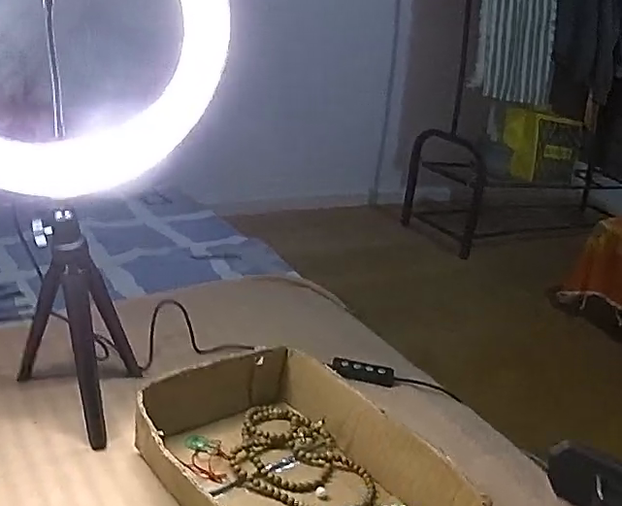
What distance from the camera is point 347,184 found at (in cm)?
240.0

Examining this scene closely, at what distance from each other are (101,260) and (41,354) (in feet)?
0.964

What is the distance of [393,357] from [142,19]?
0.476 meters

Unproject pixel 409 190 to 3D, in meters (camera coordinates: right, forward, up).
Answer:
(0.376, 2.245, 0.237)

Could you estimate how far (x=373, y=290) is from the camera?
171.3cm

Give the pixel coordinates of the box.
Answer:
(423, 456)

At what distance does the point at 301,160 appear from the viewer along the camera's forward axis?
7.331 feet

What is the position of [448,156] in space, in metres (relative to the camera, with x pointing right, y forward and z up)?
(0.583, 2.430, 0.402)

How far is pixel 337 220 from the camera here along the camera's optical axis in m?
2.249

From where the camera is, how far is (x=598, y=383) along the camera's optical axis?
1.425 meters

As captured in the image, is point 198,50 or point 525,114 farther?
point 525,114

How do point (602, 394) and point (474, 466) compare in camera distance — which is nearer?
point (474, 466)

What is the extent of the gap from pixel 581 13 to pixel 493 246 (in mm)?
1048

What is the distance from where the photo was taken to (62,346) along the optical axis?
615mm

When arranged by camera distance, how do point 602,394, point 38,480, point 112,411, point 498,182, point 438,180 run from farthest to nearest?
point 438,180 > point 498,182 > point 602,394 > point 112,411 > point 38,480

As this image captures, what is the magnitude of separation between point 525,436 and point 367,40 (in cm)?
157.4

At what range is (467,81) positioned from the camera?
2.037 m

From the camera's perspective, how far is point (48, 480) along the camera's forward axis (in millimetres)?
426
